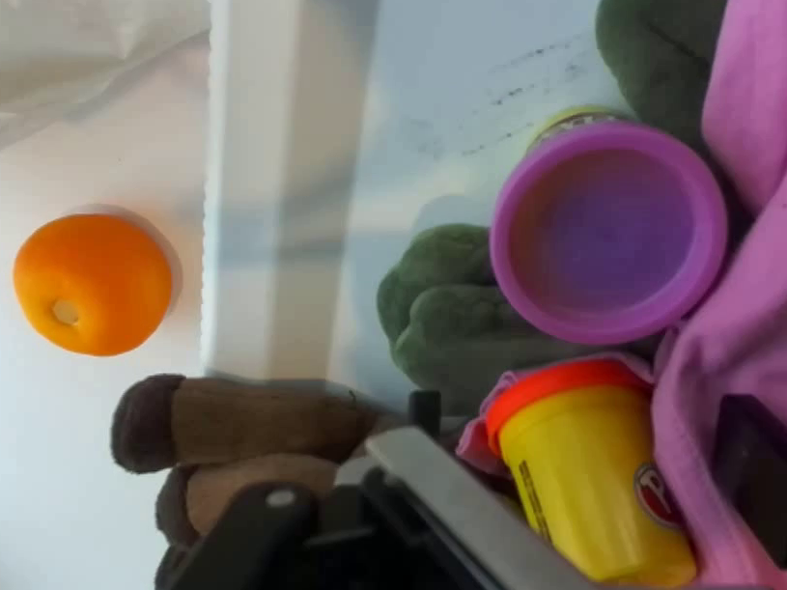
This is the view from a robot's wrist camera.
Input: What's the actual width across the purple-lidded tub?
Output: 5.1 cm.
Input: Tell me which of the orange and the orange-red lid sits nearer to the lens.
Output: The orange-red lid.
Input: From where this photo was taken, how far away is the purple-lidded tub?
Output: 16.1 cm.
